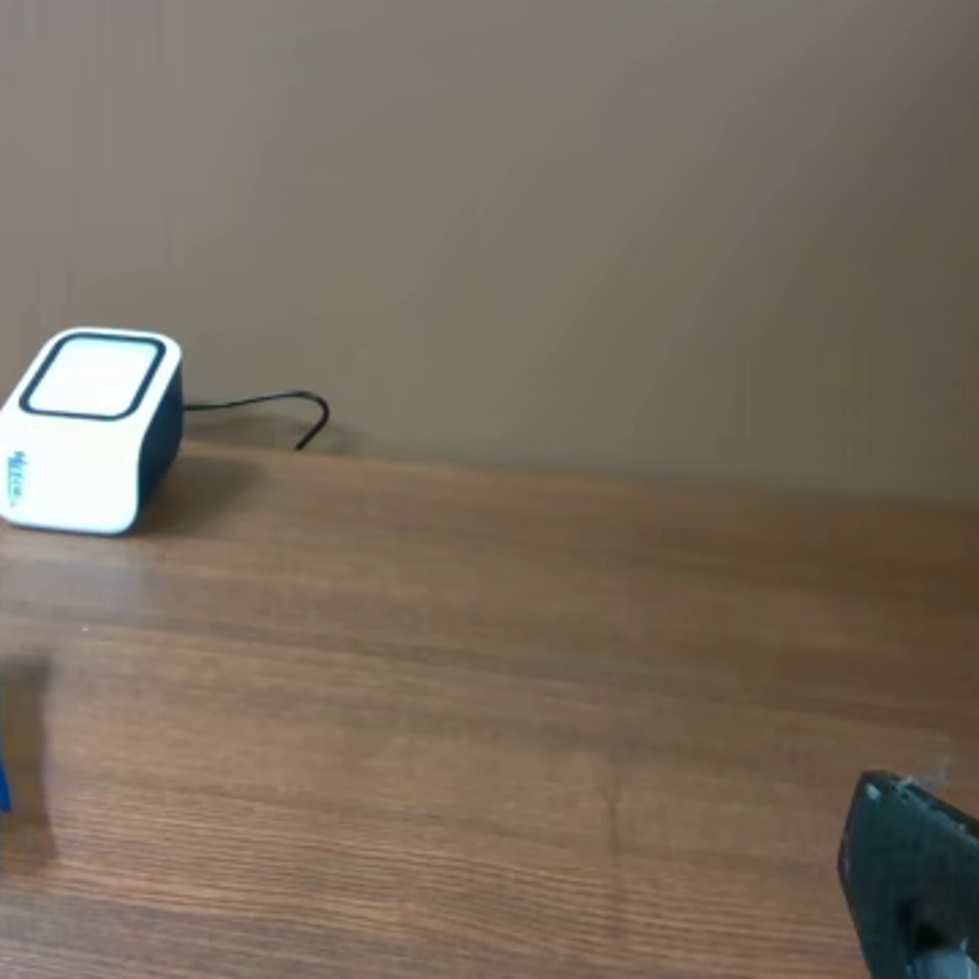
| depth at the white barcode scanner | 49.4 cm |
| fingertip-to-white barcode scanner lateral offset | 18.9 cm left |
